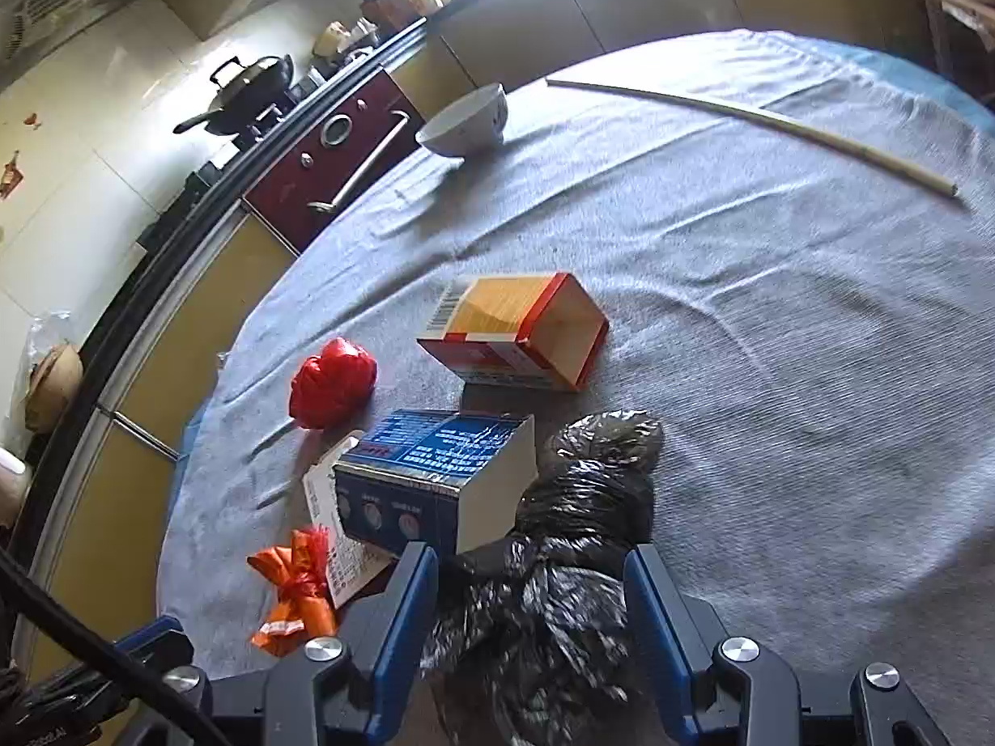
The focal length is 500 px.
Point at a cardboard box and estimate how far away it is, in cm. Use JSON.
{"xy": [537, 332], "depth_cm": 21.6}
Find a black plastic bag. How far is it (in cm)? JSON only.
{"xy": [528, 643], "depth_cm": 12.3}
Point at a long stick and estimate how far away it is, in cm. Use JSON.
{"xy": [749, 113], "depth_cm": 30.0}
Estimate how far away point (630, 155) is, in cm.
34.7
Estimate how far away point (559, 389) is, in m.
0.248
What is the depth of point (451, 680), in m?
0.126
